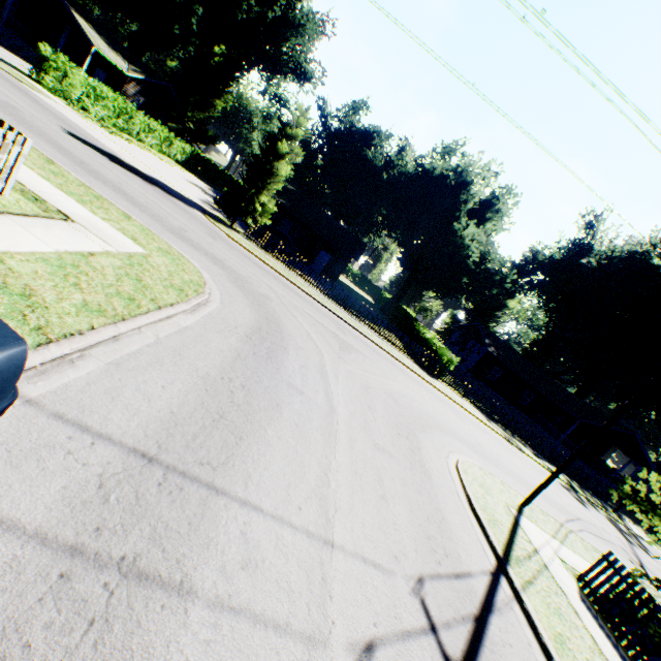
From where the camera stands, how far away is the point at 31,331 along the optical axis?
418 cm

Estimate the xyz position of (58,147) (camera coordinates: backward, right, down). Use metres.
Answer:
(-12.35, -10.17, -6.85)

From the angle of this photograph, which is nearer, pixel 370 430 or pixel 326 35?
pixel 370 430

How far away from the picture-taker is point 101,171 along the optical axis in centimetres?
1332

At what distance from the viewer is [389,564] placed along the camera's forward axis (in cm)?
492

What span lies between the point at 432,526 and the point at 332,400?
11.7 ft

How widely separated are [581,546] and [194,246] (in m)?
18.0

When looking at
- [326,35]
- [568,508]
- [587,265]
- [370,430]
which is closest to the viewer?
[370,430]

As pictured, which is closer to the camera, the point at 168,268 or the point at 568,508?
the point at 168,268

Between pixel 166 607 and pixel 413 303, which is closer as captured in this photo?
pixel 166 607

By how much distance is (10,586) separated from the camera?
2320 millimetres

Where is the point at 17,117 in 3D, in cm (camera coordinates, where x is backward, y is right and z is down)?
(-1219, -1156, -786)

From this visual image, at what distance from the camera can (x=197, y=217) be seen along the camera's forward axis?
1819 centimetres

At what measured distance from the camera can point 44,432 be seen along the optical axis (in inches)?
132

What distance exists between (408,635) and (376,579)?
654 mm

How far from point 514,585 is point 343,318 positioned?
1519 centimetres

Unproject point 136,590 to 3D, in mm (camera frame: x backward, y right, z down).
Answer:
(-2746, -1609, 2158)

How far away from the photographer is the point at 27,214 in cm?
655

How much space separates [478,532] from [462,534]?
3.06ft

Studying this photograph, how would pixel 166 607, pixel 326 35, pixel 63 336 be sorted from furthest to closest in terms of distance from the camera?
pixel 326 35, pixel 63 336, pixel 166 607

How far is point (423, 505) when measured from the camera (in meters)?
7.14

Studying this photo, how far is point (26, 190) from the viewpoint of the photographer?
24.2 ft

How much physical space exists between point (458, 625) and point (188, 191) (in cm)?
2750
